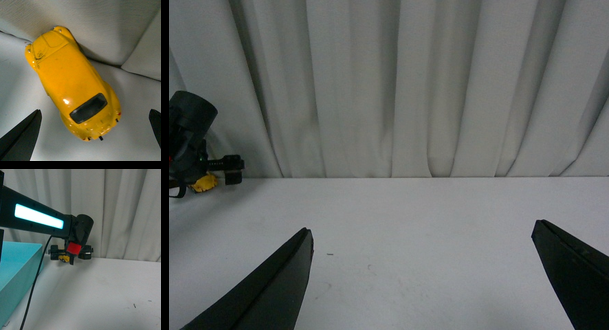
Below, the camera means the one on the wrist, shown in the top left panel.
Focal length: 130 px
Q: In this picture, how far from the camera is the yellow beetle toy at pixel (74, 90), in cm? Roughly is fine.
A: 9cm.
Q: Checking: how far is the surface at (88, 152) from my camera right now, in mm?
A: 122mm.
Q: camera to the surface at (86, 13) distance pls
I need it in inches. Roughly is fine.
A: 3in.
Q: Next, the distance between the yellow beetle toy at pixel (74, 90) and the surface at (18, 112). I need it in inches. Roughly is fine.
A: 3in.
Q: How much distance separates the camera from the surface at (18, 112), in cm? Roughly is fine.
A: 14cm.
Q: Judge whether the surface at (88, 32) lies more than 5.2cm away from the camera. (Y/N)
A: Y.
